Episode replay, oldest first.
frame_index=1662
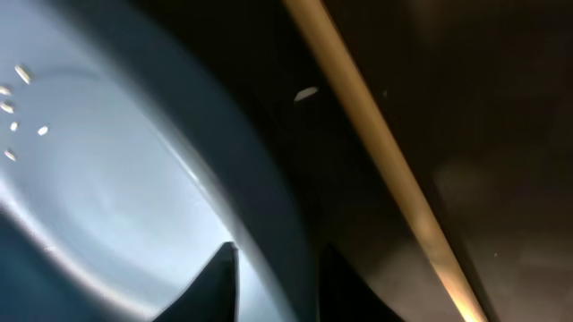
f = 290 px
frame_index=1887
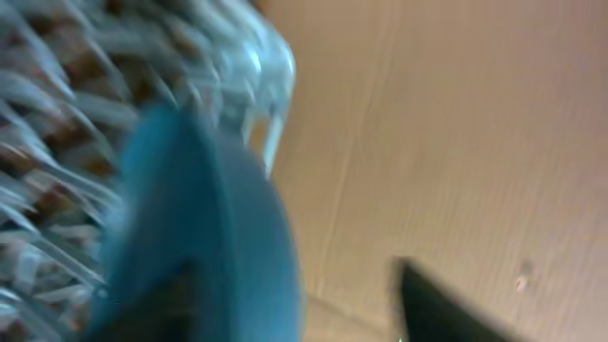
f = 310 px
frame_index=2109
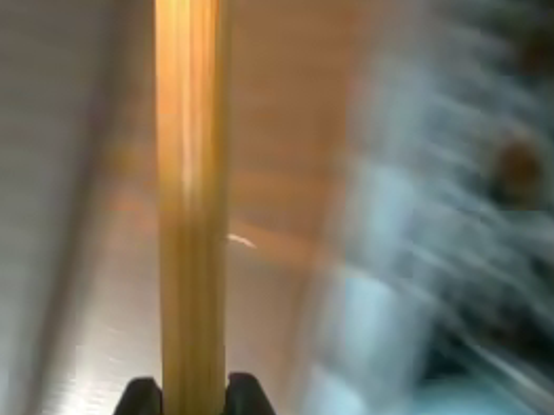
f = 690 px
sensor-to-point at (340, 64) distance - 12.7 inches
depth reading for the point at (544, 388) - 12.4 inches
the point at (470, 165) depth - 12.3 inches
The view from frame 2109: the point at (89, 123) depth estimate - 12.4 inches
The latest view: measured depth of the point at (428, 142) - 12.4 inches
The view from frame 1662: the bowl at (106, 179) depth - 4.9 inches
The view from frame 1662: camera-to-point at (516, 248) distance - 3.3 inches
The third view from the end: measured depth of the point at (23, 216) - 6.1 inches
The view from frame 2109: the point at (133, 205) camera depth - 12.5 inches
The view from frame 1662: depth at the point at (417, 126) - 3.0 inches
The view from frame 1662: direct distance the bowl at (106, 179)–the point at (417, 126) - 4.9 inches
